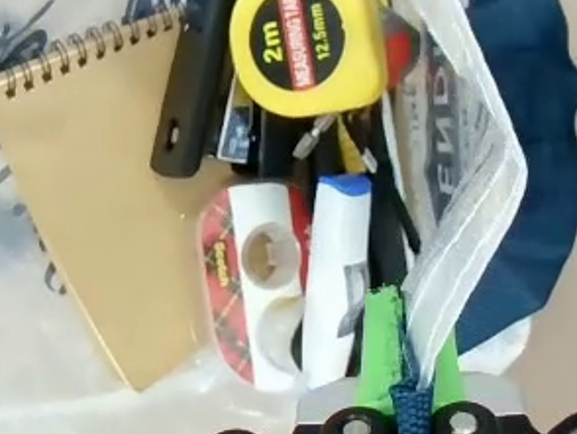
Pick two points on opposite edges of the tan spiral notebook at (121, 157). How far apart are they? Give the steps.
Physical size ≈ 14.8 cm
Endpoints: (72, 35), (197, 347)
Size in pixels = √((197 - 72)² + (347 - 35)²) = 336 px
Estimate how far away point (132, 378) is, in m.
0.296
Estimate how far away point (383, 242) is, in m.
0.282
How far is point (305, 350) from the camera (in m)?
0.295
